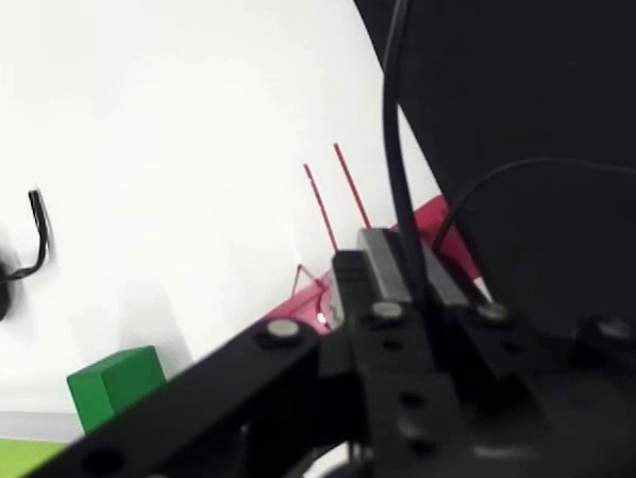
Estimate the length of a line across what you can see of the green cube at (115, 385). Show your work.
Physical size: about 7.0 cm
Endpoints: (75, 405), (159, 364)
Size in pixels = sqrt((159 - 75)^2 + (405 - 364)^2) = 93 px
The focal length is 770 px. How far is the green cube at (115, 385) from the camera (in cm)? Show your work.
Distance from the camera = focal length * physical size / size in pixels = 770 * 7.0 / 93 = 58.0 cm
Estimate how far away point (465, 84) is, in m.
0.360
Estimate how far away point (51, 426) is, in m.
0.691
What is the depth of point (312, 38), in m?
0.418
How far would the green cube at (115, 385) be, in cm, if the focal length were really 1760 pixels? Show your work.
Distance from the camera = focal length * physical size / size in pixels = 1760 * 7.0 / 93 = 132.5 cm
